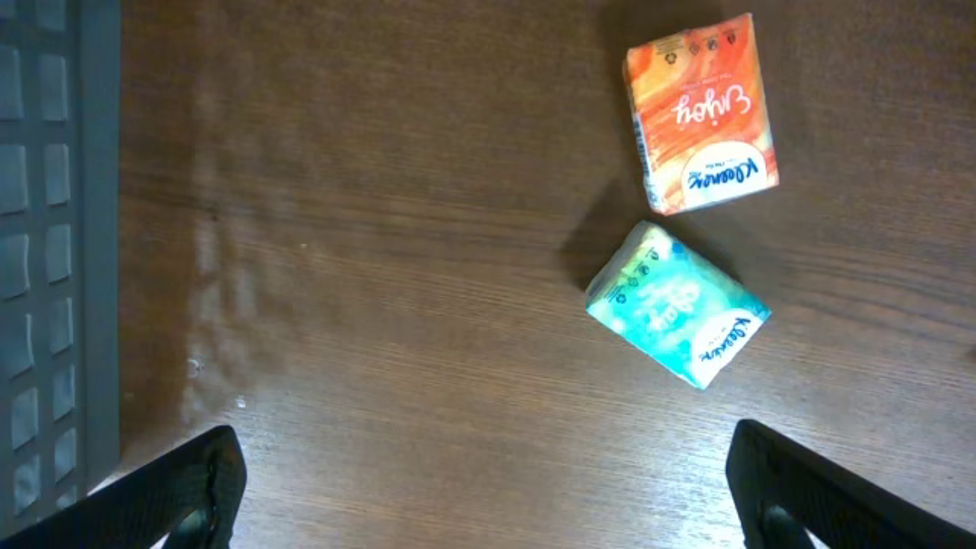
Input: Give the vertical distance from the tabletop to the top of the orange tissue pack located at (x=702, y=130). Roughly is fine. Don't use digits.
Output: Three centimetres
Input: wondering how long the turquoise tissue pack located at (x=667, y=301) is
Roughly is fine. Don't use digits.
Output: Seven centimetres
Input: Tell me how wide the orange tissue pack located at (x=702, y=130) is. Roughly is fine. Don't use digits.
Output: Five centimetres
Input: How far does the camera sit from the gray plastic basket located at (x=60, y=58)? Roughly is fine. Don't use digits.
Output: Twenty-one centimetres
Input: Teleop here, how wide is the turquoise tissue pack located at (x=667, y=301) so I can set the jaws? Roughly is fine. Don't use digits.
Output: Five centimetres
